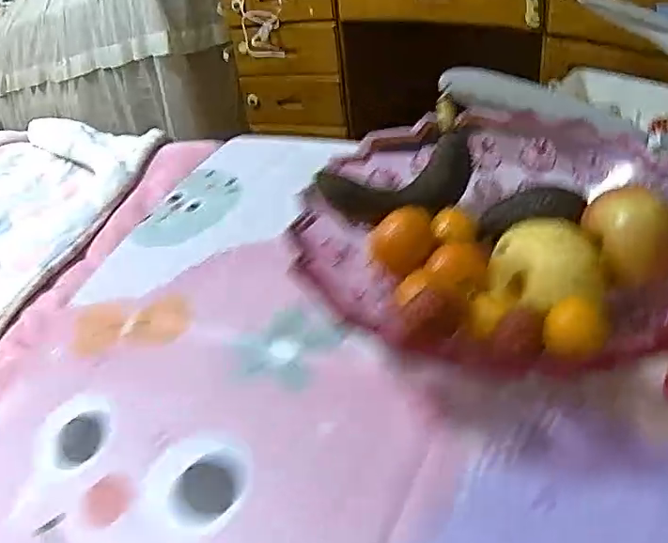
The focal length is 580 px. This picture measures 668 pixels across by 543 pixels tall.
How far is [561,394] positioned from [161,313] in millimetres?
295

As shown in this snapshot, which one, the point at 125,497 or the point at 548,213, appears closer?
the point at 125,497

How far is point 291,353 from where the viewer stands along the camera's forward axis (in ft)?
1.22

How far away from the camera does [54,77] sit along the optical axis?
66.83 inches

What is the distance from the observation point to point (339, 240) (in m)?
0.38

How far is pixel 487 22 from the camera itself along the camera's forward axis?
118.2 cm

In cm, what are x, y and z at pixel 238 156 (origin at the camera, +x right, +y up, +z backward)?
(-10.5, 12.5, -60.5)

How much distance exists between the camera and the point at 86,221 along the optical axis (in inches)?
31.44

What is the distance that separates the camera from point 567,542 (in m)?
0.24

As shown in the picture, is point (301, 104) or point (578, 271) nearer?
point (578, 271)

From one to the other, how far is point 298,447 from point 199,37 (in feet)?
4.93

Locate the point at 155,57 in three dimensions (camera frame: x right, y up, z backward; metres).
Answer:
(-0.531, 0.627, -1.527)

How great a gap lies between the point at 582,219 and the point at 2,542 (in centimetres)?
42.6

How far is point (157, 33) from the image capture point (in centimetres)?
146.6

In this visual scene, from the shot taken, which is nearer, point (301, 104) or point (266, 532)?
point (266, 532)

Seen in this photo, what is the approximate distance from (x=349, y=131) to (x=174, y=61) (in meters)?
0.54

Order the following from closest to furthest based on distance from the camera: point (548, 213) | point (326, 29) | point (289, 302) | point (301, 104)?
point (548, 213) → point (289, 302) → point (326, 29) → point (301, 104)

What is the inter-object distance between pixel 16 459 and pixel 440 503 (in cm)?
29.8

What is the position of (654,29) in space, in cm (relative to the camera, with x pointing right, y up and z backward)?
(54.7, 48.9, -88.8)

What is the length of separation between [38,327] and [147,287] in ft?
1.06

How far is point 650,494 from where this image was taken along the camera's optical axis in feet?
0.81

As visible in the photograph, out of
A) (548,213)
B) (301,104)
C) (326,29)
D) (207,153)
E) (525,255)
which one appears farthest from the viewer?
(301,104)

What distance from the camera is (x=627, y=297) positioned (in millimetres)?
313
